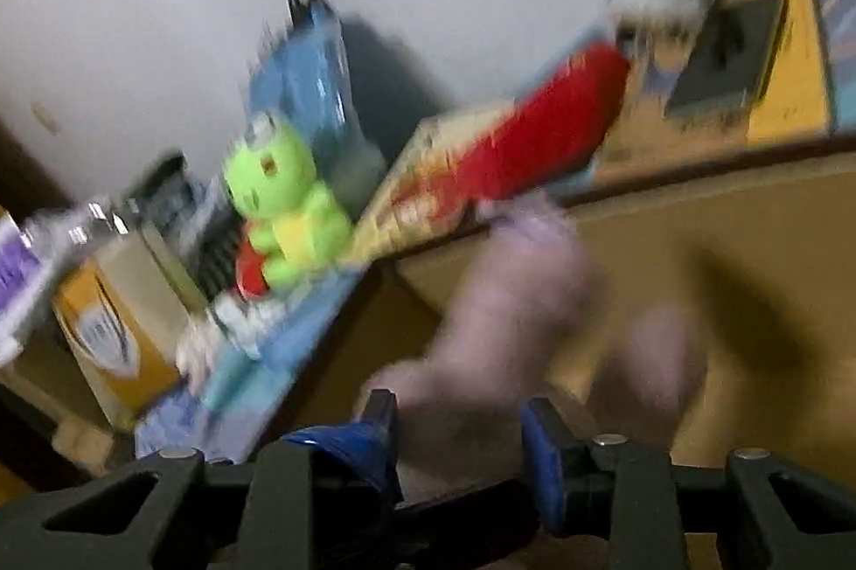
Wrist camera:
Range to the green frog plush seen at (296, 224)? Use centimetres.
About 65.1 centimetres
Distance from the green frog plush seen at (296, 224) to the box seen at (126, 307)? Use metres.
About 0.249 metres
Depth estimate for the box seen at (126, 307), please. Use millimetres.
About 693 millimetres
